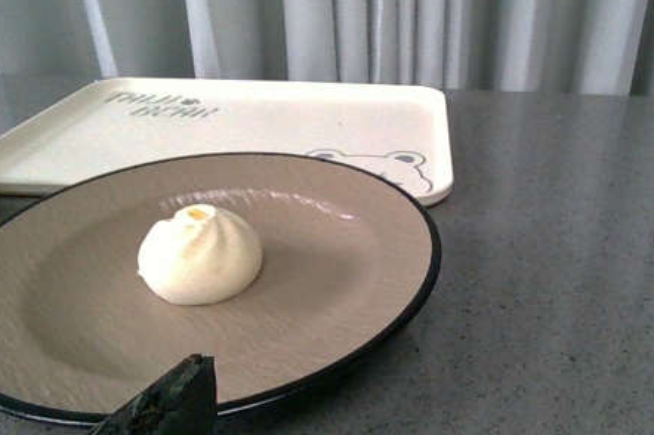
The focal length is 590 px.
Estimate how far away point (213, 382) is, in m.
0.10
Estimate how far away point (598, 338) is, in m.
0.31
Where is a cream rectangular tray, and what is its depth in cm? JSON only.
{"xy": [117, 123], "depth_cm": 58.0}
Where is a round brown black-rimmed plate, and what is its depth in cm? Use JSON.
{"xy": [51, 330], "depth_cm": 25.5}
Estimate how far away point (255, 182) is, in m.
0.37
